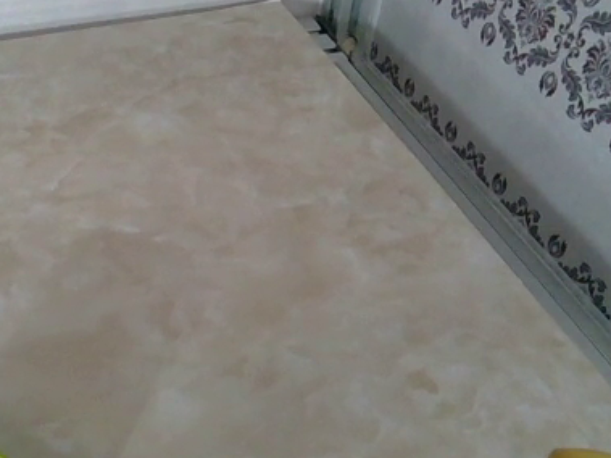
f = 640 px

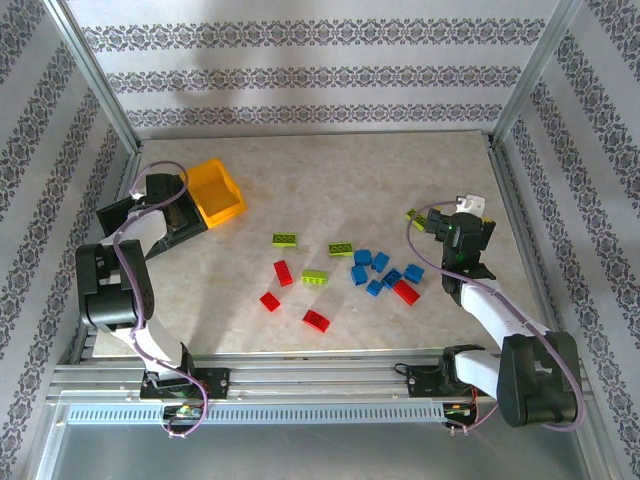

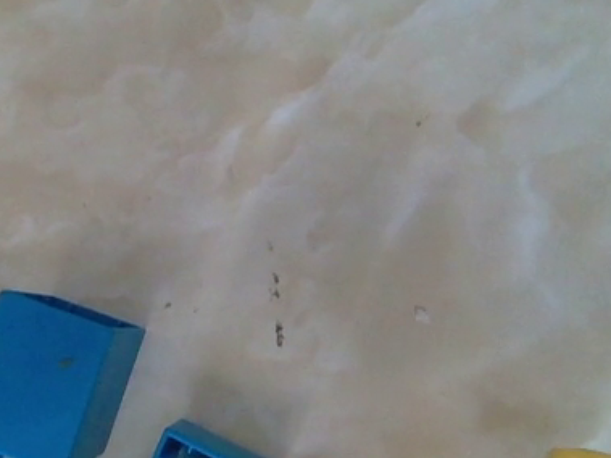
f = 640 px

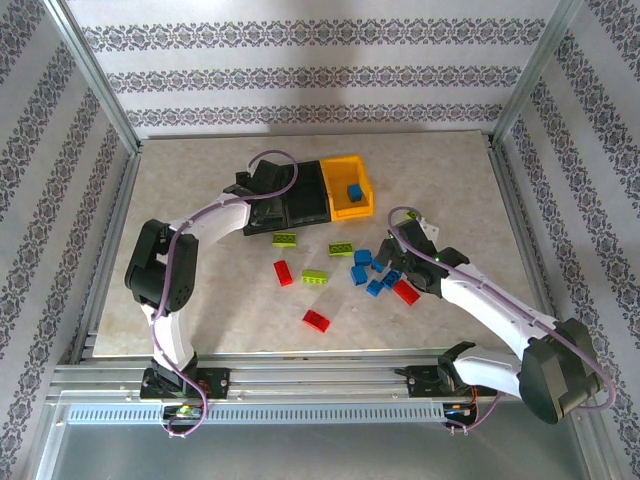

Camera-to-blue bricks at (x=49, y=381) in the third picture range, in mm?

Its depth is about 149 mm.

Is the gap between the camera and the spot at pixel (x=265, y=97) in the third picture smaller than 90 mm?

Nope

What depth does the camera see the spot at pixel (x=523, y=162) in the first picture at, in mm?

Around 424 mm.

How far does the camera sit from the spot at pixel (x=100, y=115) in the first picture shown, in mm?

Depth: 393 mm.

